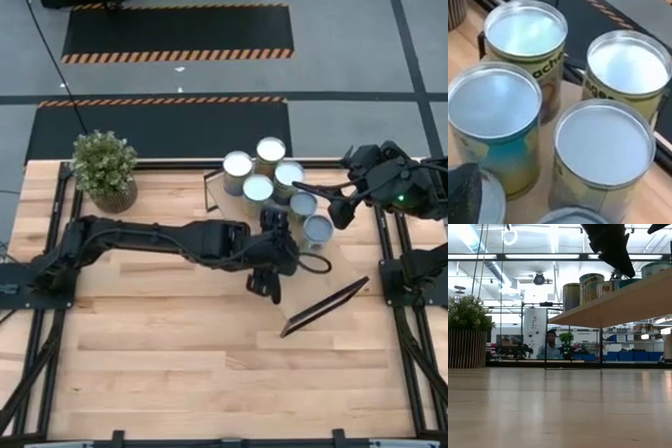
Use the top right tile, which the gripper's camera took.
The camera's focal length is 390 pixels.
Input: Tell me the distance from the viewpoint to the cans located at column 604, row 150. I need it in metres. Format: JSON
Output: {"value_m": 0.260}
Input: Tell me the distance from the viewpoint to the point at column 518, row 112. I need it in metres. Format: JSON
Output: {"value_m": 0.273}
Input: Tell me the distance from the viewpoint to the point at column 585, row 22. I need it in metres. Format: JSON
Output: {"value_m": 2.047}
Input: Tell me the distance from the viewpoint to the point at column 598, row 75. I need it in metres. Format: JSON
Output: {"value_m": 0.295}
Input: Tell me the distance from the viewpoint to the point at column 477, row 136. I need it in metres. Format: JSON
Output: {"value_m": 0.259}
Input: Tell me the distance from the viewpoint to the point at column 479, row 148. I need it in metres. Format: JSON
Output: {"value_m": 0.270}
